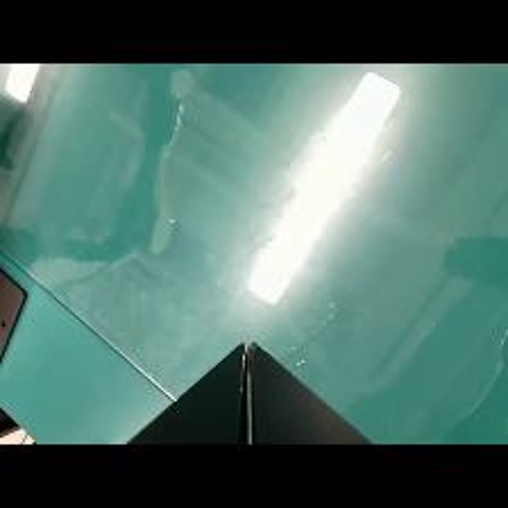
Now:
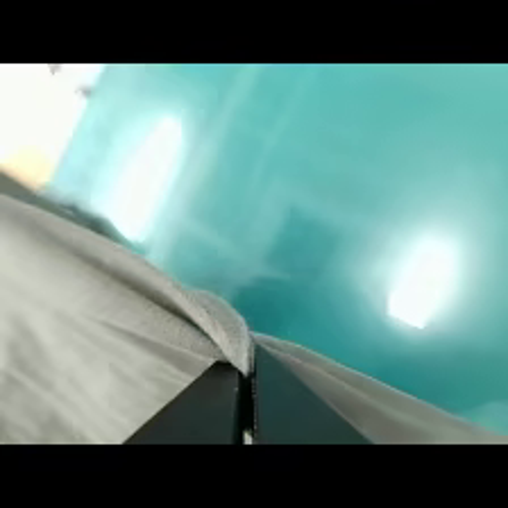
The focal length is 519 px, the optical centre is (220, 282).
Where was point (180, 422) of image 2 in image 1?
on the gripper
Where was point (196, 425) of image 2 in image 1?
on the gripper
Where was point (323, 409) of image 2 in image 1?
on the gripper
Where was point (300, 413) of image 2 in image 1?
on the gripper
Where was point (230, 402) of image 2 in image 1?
on the gripper
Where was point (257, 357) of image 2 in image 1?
on the gripper
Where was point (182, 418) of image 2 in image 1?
on the gripper
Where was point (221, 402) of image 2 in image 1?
on the gripper
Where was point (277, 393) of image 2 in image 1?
on the gripper
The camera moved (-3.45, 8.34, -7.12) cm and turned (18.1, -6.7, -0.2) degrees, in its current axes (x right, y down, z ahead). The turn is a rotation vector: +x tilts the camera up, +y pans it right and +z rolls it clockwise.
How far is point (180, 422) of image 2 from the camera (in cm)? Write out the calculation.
Same point in image 1: it moves with the camera, so can't triangulate
Depth ≈ 11.0 cm
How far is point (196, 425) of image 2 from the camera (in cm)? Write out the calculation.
Same point in image 1: it moves with the camera, so can't triangulate
Depth ≈ 11.0 cm
